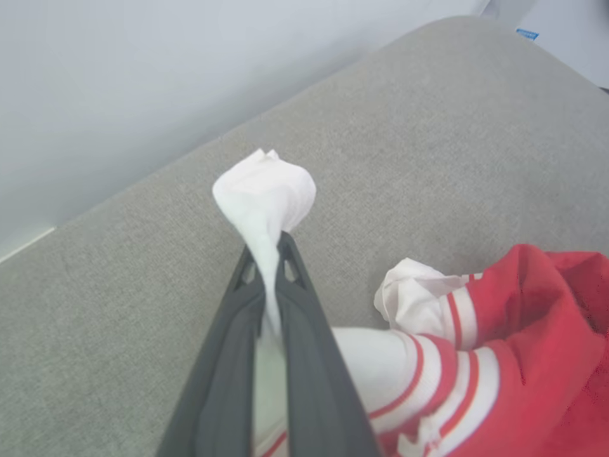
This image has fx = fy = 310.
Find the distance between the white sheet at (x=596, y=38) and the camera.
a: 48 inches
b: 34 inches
b

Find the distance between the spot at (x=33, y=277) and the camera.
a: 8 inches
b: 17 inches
a

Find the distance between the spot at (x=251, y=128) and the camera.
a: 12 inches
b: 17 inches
a

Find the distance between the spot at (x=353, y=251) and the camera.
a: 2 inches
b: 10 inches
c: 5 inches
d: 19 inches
b

